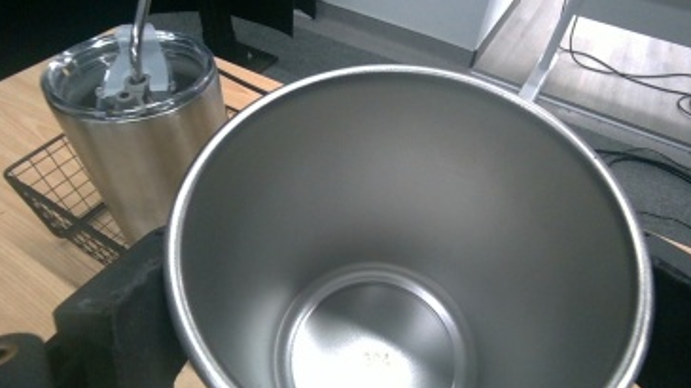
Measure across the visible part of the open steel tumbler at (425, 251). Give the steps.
True span ≈ 7.9 cm
Edges: (165, 251), (644, 251)
Span in the image = 644 − 165 = 479 px
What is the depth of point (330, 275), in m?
0.119
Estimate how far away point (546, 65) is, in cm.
160.8
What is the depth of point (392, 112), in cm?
9.3
